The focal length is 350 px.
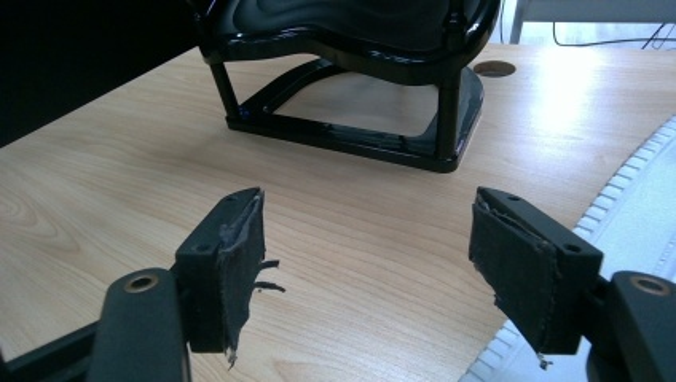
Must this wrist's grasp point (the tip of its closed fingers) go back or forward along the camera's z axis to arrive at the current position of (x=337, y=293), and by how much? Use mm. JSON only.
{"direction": "forward", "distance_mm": 118}

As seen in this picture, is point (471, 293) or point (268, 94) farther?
point (268, 94)

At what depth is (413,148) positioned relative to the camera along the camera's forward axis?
1.026 ft

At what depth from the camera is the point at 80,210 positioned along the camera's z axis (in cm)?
33.5

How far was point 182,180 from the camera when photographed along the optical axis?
34.7cm

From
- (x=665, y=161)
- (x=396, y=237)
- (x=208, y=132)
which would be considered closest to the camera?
(x=665, y=161)

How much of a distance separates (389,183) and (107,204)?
273 mm

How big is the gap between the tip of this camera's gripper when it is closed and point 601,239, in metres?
0.088

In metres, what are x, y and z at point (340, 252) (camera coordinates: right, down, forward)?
(0.003, 0.045, 0.255)

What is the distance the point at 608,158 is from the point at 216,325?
0.337m

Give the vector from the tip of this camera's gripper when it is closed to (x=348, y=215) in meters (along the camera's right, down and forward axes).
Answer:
(0.001, 0.011, 0.168)

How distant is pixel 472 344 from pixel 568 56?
1.333 ft

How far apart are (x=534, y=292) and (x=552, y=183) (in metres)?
0.241

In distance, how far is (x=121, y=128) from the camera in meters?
0.451

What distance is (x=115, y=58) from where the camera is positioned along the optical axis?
661 millimetres

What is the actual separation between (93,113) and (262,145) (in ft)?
1.004

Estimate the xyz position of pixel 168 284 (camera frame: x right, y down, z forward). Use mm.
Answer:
(-31, 17, 64)

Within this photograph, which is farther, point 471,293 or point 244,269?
point 471,293

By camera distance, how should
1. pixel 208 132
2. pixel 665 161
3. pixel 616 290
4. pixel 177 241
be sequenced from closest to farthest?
pixel 616 290 < pixel 665 161 < pixel 177 241 < pixel 208 132

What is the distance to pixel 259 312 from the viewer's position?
0.746ft

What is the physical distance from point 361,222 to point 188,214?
0.509 feet

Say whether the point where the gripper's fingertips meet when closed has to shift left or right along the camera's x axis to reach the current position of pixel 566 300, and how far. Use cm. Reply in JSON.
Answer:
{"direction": "right", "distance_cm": 3.8}

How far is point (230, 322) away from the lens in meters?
0.073

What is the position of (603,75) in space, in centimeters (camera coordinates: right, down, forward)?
(29.9, -13.0, 38.4)

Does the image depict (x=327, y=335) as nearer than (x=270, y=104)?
Yes

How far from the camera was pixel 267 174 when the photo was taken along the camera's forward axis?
0.336 metres

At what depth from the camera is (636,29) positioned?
1.647 metres
